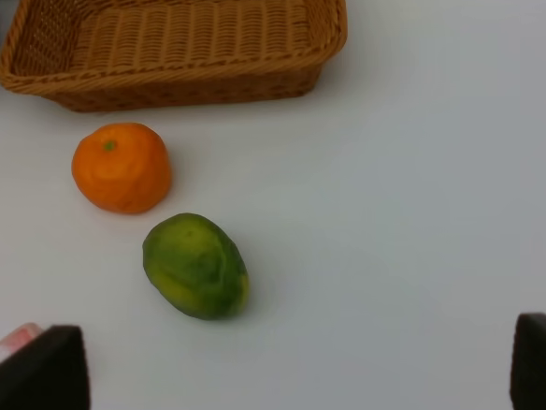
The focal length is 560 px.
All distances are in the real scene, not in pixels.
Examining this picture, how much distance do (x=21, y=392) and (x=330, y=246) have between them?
34.5 cm

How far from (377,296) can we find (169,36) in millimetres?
341

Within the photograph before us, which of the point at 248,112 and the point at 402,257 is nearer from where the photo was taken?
the point at 402,257

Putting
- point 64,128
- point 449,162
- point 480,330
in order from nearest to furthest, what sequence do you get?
point 480,330 → point 449,162 → point 64,128

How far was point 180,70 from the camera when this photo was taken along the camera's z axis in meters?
0.460

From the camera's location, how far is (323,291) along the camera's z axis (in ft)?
1.339

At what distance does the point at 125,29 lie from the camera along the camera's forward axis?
0.590 meters

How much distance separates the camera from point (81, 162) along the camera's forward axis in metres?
0.441

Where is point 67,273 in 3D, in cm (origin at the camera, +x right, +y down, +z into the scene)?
(-16.0, 5.3, 44.4)

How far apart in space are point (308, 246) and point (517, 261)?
150 mm

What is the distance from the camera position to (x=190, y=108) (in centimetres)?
53.5

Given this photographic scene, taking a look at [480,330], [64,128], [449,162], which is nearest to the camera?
[480,330]

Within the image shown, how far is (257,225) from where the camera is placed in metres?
0.449

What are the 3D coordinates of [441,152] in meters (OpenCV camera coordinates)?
(0.140, -0.044, 0.469)

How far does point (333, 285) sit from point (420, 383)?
0.088 m

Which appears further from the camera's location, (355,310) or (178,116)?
(178,116)

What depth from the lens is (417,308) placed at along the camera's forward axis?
0.393 metres

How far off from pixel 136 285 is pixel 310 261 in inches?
5.24

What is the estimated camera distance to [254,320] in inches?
15.82

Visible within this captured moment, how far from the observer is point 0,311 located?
1.415 feet

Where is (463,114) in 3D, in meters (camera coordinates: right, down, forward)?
(0.165, -0.078, 0.490)

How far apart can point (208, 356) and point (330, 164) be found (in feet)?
0.614

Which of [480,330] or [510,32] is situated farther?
[510,32]
